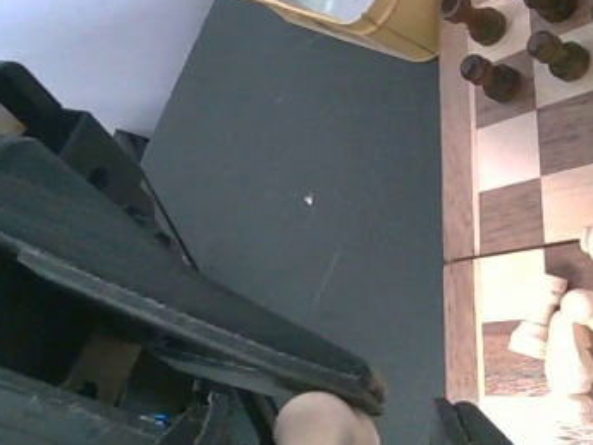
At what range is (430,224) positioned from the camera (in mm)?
344

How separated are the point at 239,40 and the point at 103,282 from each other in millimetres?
456

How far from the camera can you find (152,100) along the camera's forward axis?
696 mm

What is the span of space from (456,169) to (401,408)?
122 mm

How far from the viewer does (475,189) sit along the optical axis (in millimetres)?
296

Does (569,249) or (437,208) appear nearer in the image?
(569,249)

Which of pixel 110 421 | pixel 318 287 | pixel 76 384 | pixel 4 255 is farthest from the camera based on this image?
pixel 318 287

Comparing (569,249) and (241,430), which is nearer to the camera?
(569,249)

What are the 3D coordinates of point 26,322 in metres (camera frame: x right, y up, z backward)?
(-0.055, -0.020, -0.140)

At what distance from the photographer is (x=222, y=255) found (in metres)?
0.50

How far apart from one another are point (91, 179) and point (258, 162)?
1.022 feet

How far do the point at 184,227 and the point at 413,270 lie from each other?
0.26 metres

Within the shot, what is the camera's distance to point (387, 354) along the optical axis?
35.1cm

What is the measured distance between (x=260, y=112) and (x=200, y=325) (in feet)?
1.30

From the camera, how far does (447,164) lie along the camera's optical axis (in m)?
0.31

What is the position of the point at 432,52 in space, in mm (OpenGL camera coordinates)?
(73, 92, -359)

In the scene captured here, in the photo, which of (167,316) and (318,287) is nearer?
(167,316)

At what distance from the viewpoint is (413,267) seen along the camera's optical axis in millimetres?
348

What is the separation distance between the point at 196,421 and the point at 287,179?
0.37 metres

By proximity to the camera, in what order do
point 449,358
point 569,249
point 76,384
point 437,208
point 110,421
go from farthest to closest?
point 437,208 → point 449,358 → point 569,249 → point 76,384 → point 110,421

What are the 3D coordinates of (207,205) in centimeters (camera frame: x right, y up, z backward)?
(-7.0, 1.4, -53.0)

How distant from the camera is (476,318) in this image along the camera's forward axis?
282 millimetres

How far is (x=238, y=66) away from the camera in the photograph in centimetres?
53.6
